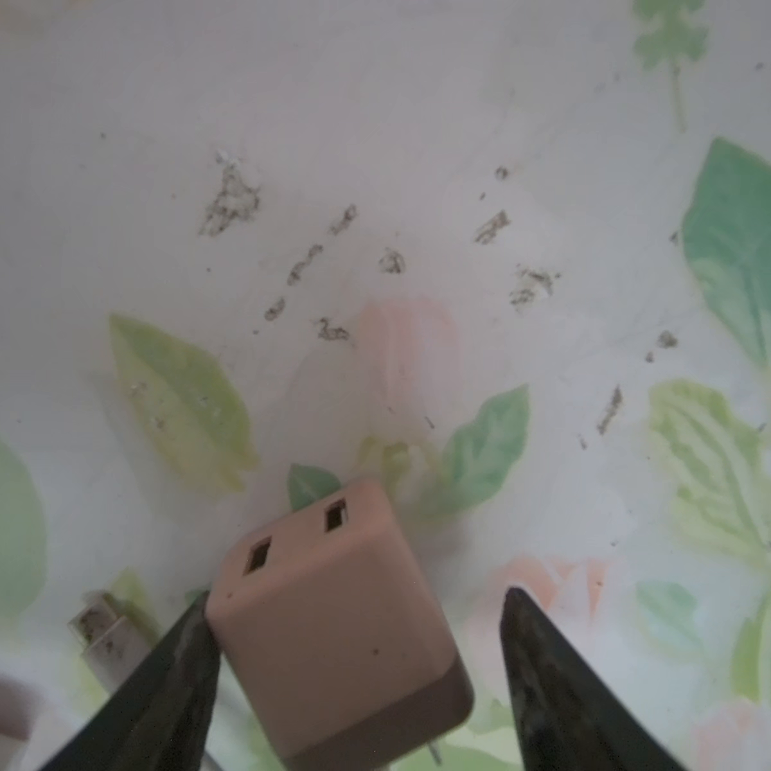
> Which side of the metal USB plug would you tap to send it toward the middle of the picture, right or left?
Left.
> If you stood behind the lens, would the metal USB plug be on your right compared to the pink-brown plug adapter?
No.
